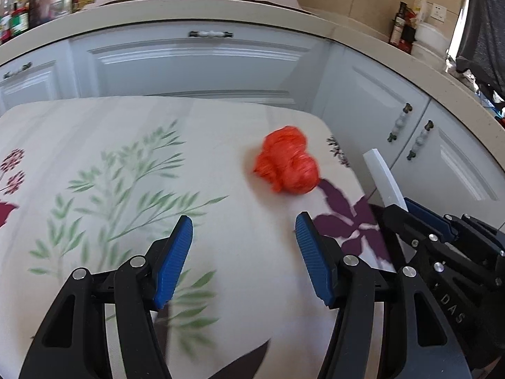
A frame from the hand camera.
Measured across, the red crumpled bag at pixel (x=285, y=163) comes to 5.7 cm.
Between the red crumpled bag at pixel (x=285, y=163) and the table at pixel (x=129, y=127), the one that lies farther from the camera is the table.
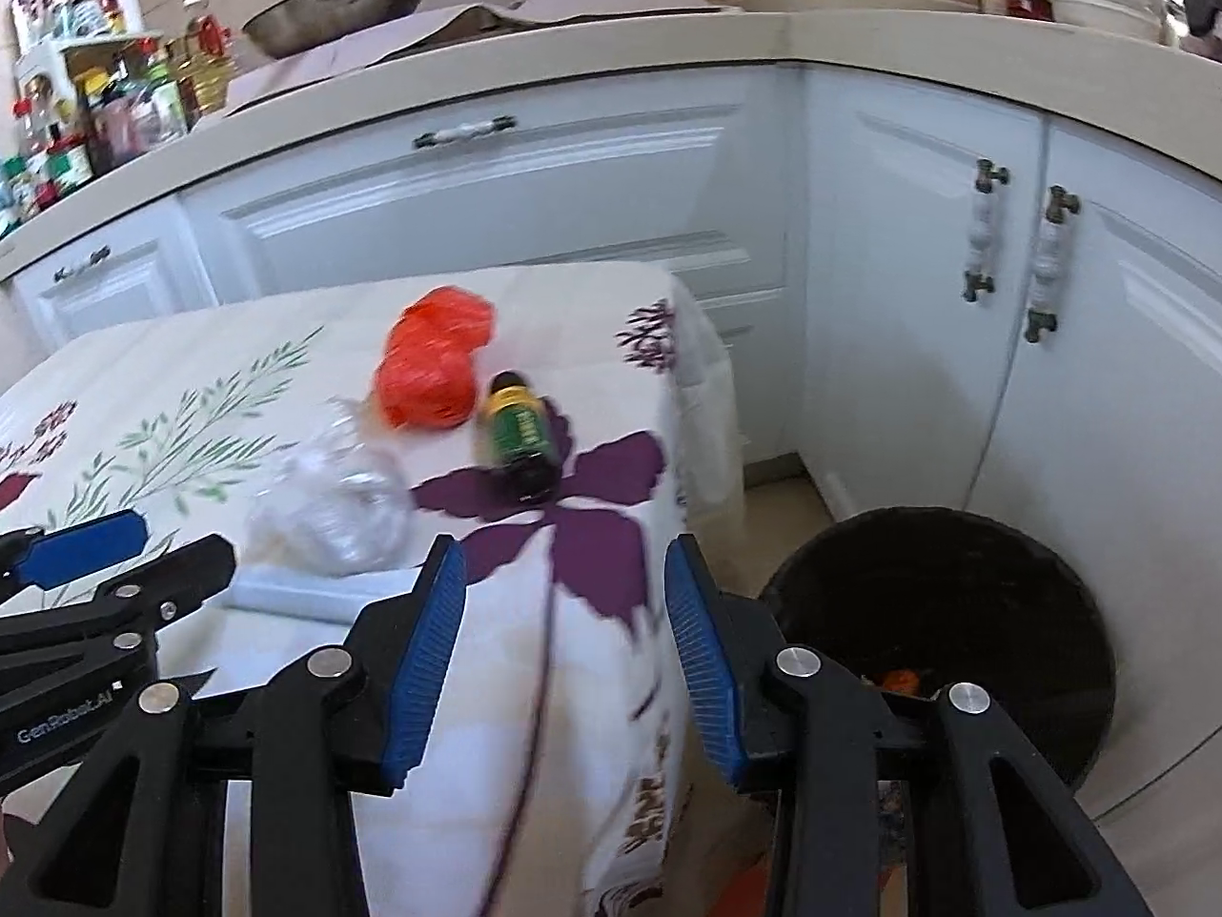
Between the bottle at pixel (x=522, y=434) and the black trash bin at pixel (x=946, y=630), the one that lies farther from the camera is the black trash bin.
